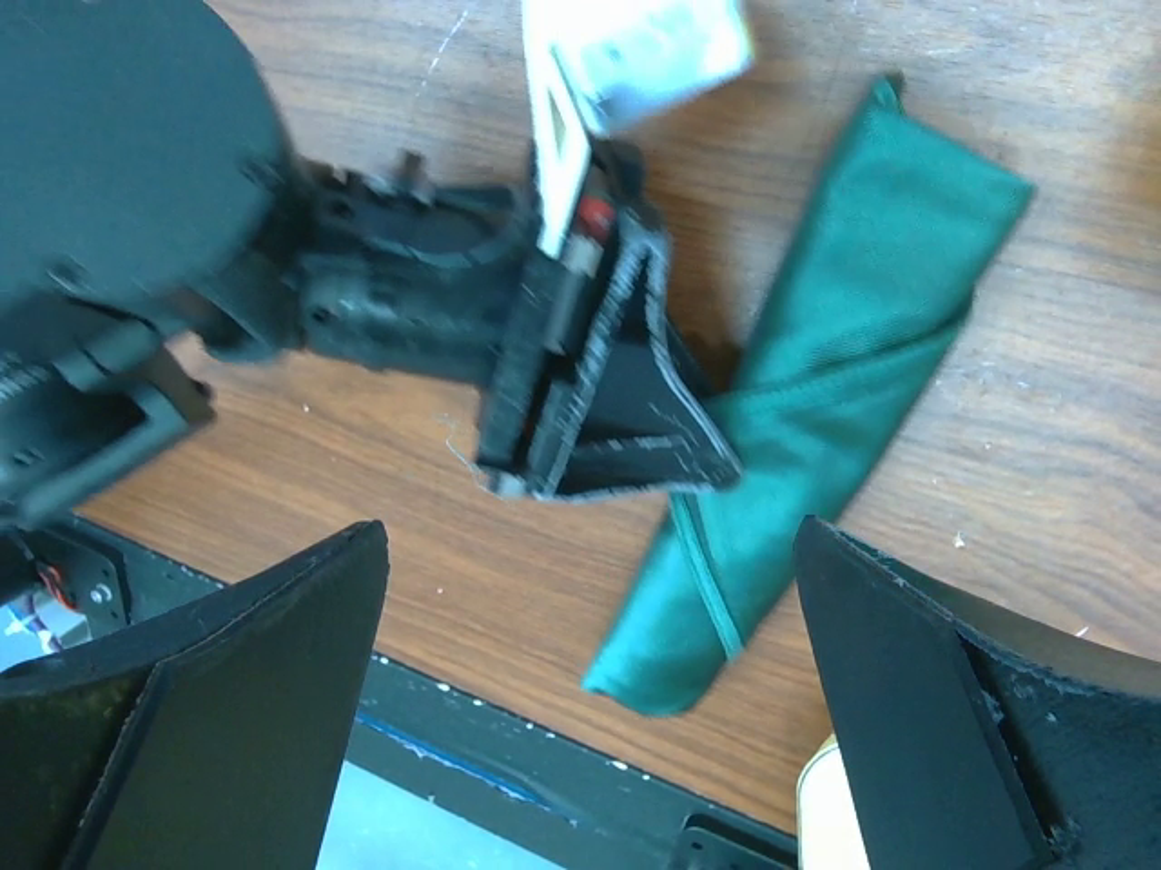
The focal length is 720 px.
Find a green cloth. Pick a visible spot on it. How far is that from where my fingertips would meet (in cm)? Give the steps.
Where the fingertips would meet: at (588, 532), depth ≈ 14.9 cm
Green cloth: at (909, 216), depth ≈ 22.2 cm
Ahead = object depth - fingertip depth = 22.2 - 14.9 = 7.3 cm
Right of the fingertips ≈ 10.0 cm
Down from the fingertips ≈ -9.0 cm
Total distance = sqrt(ahead^2 + right^2 + down^2) = sqrt(7.3^2 + 10.0^2 + (-9.0)^2) = 15.3 cm
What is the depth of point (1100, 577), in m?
0.268
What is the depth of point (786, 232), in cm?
25.4
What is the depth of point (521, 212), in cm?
20.2
